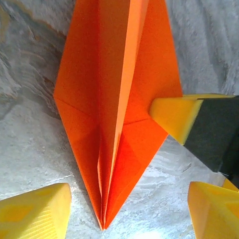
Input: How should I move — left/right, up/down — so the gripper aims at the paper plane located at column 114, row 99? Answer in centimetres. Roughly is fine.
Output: 1 left / 3 up
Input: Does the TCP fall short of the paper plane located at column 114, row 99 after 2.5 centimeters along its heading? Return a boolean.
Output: True
